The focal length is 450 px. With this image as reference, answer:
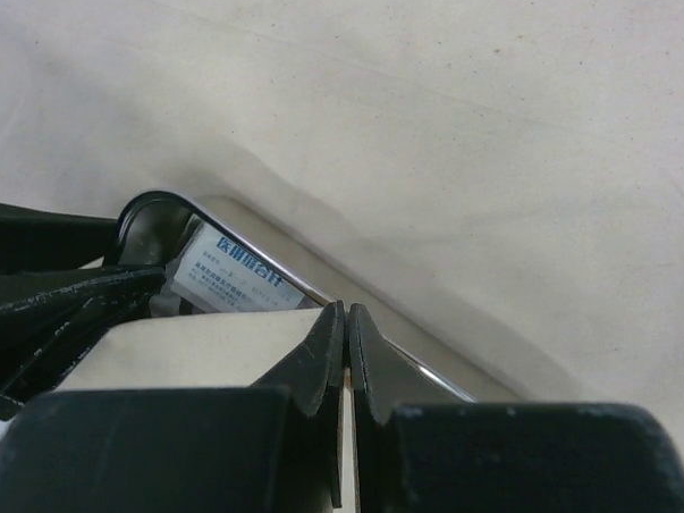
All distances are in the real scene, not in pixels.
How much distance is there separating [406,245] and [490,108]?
0.228 ft

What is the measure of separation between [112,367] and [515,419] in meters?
0.213

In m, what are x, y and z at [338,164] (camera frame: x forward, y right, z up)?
(0.211, -0.002, 0.043)

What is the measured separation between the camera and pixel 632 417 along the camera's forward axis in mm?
32

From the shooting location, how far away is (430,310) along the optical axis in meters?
0.213

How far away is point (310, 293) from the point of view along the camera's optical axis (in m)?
0.220

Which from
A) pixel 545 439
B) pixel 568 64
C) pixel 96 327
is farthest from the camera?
pixel 96 327

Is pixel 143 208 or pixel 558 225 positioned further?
pixel 143 208

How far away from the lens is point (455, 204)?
0.648ft

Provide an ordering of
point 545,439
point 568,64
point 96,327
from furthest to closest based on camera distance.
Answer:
point 96,327, point 568,64, point 545,439

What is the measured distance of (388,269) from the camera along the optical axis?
215 mm

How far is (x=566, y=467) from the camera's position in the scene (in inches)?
1.18

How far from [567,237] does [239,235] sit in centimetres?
15.2

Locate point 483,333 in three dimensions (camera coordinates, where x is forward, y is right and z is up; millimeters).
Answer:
(207, 66, -36)

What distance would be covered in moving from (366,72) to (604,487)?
0.193 metres

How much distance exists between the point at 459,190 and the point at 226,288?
12.5 centimetres

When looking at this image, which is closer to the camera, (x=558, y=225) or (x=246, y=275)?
(x=558, y=225)

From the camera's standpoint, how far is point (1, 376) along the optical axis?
178 mm

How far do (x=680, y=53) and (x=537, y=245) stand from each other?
86 mm

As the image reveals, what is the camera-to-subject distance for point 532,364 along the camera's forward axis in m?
0.203

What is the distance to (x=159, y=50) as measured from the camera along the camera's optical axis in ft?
0.747

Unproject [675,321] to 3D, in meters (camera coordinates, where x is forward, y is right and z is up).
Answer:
(0.179, 0.138, -0.027)

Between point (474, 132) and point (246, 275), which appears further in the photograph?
point (246, 275)
